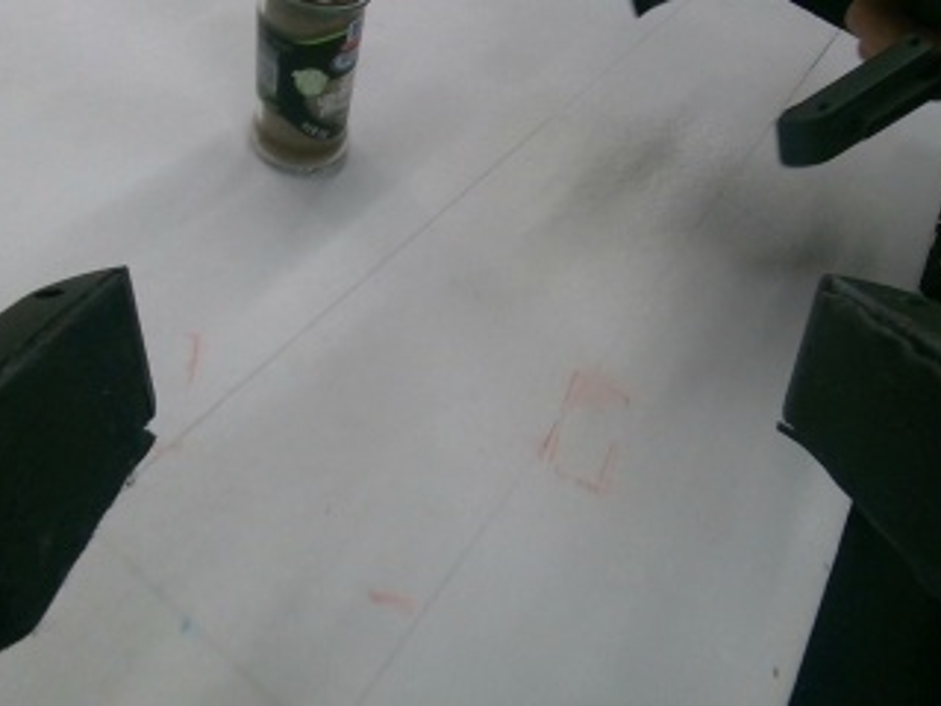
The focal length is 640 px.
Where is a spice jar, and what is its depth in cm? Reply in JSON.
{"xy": [307, 136], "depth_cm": 25.2}
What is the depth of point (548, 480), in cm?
22.2
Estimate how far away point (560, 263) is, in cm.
27.7
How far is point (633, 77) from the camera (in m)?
0.367
